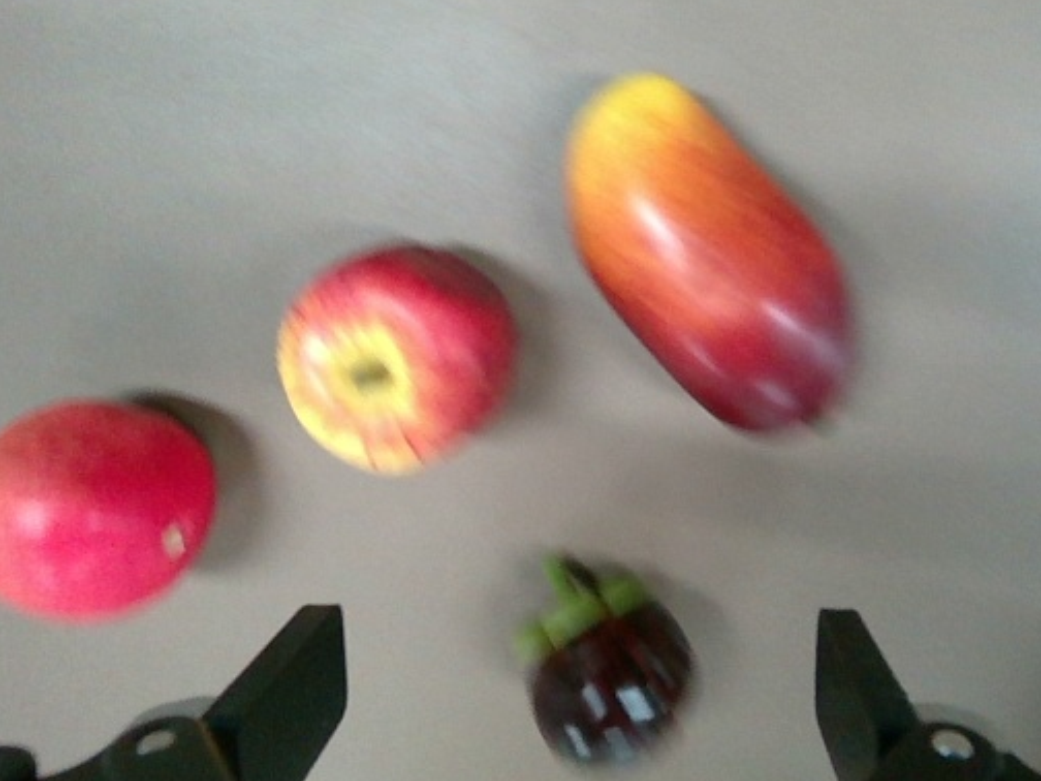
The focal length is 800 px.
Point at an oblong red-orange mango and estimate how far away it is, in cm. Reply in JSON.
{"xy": [707, 282], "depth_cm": 22.7}
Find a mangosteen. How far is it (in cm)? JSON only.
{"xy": [610, 664], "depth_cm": 26.9}
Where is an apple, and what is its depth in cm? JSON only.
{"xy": [393, 356], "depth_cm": 23.2}
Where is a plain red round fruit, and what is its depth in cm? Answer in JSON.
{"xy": [83, 505], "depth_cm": 25.7}
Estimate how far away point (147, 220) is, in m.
0.29
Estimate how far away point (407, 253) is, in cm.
24.3
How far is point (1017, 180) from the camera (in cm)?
26.7
